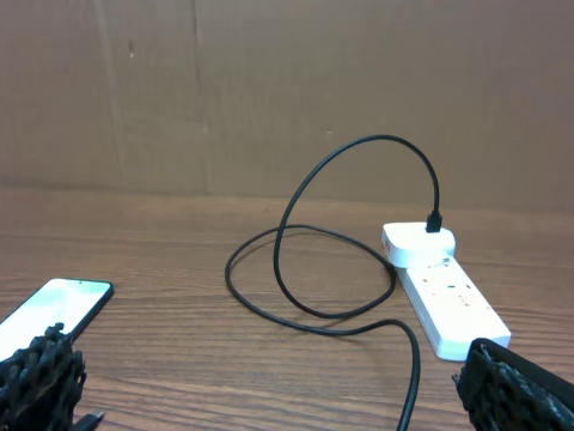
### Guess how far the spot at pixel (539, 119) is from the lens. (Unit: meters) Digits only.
0.541

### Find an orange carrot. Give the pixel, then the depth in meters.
No orange carrot in view

